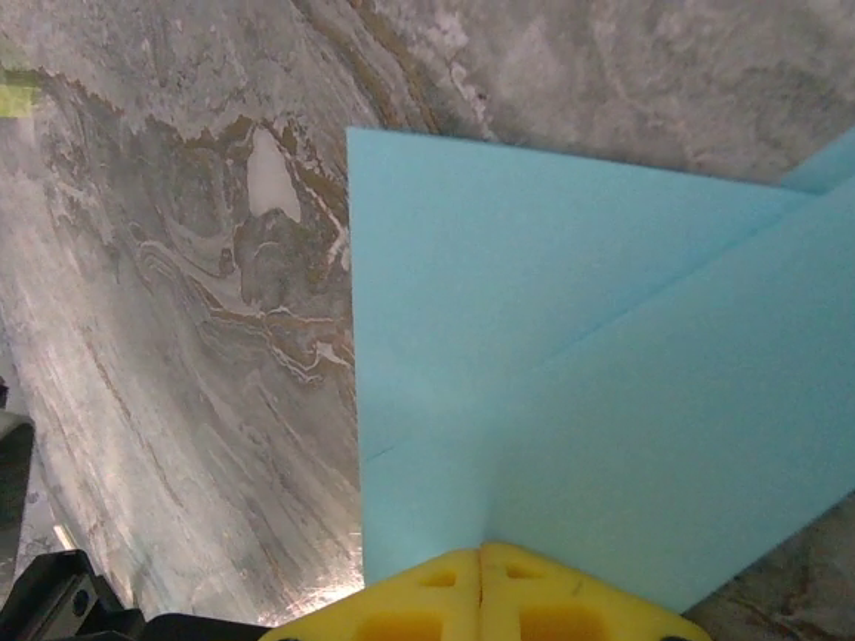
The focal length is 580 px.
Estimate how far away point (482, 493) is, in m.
0.09
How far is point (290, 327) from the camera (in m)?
0.12
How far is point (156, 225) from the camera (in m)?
0.17
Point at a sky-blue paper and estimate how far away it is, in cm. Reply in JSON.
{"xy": [629, 370], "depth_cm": 6.7}
